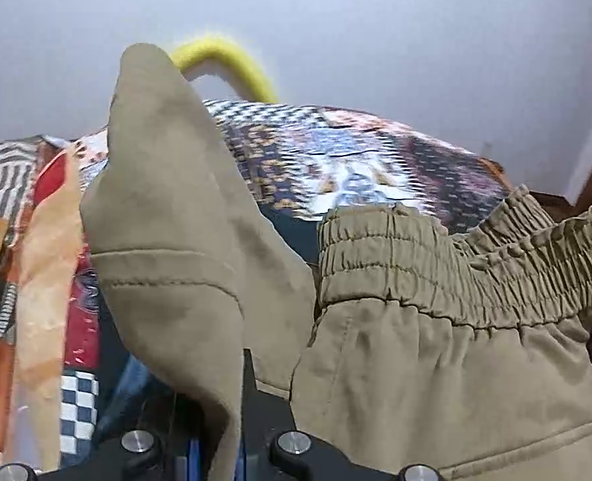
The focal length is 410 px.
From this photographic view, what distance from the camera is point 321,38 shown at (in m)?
1.268

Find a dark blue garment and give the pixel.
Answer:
(282, 224)

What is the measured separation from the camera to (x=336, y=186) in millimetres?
592

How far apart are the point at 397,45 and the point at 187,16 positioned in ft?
2.426

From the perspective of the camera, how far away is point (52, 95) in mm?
1123

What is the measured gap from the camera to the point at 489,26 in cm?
135.2

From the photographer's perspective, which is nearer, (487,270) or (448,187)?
(487,270)

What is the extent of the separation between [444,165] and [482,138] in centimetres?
127.5

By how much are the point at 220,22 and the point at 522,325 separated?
1257 mm

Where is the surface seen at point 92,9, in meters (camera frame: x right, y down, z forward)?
(-0.585, -0.727, 0.997)

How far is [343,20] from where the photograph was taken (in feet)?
4.068

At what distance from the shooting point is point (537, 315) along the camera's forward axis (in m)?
0.186

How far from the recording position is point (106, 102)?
1.205 metres

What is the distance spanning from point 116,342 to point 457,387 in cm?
27.6

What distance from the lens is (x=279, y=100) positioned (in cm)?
138.2

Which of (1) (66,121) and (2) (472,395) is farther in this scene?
(1) (66,121)

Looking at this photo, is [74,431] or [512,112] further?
[512,112]

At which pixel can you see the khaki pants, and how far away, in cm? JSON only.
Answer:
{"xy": [469, 370], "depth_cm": 15.8}

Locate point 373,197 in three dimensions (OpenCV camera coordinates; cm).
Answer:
(11.5, -6.2, 59.3)
